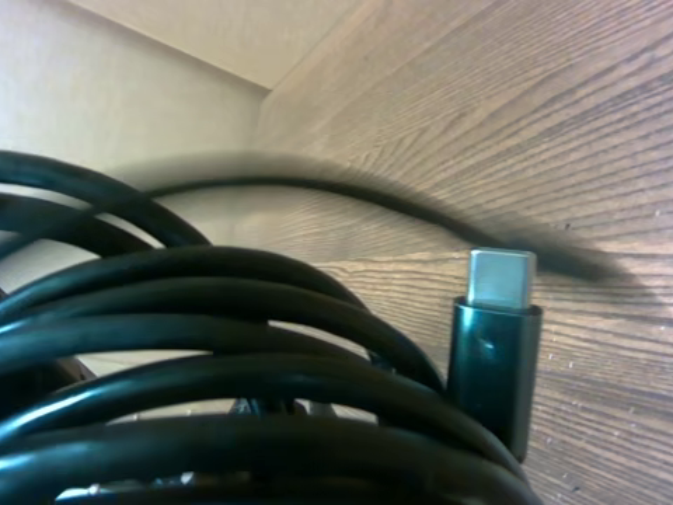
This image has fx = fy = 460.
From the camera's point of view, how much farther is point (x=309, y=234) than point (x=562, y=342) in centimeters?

33.4 centimeters behind.

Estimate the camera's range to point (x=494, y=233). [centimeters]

32.4 centimeters or so.

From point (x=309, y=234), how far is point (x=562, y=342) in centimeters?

Close to 37.9 centimeters.

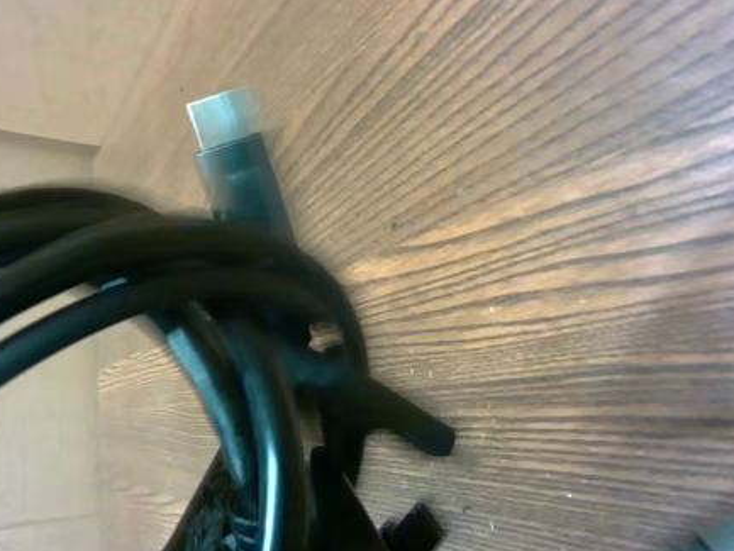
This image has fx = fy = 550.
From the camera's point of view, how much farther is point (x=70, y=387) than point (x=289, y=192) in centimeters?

45.6 centimeters behind.

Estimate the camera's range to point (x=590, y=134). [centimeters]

21.3 centimeters or so.

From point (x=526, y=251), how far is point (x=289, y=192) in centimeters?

Close to 19.7 centimeters.

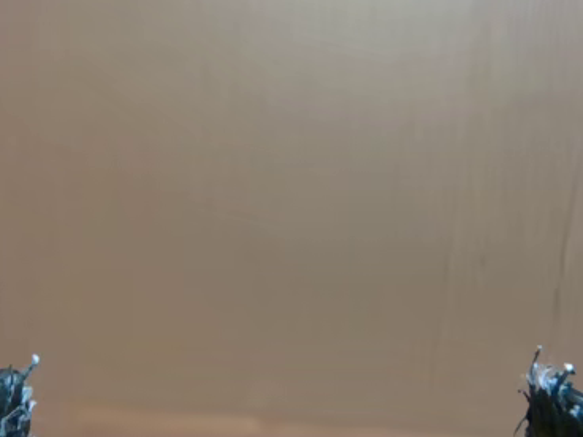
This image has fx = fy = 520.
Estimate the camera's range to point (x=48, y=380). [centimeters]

69.6 centimeters or so.

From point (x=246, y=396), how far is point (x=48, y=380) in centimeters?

Close to 27.3 centimeters.

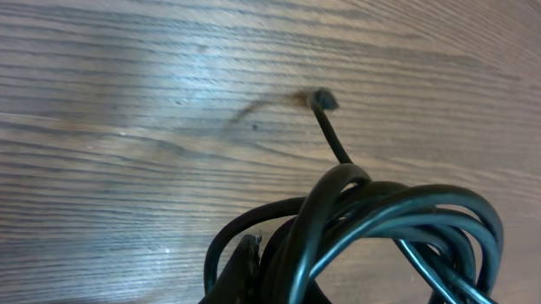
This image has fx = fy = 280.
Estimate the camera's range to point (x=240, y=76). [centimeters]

20.1 centimeters or so.

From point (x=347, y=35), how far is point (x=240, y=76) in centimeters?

Close to 10.0 centimeters.

